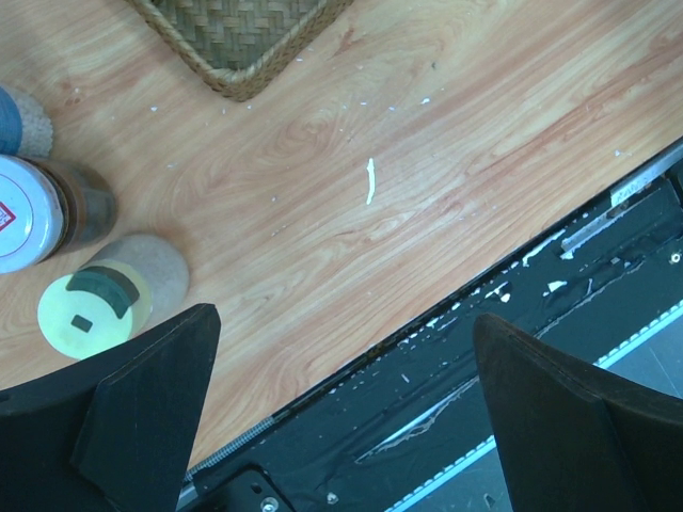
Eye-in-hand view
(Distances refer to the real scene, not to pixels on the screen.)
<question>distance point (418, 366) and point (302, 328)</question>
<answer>10.1 cm</answer>
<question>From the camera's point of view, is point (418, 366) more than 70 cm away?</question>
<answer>No</answer>
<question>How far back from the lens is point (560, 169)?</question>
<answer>36.3 cm</answer>
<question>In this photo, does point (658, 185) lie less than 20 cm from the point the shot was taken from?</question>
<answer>No</answer>
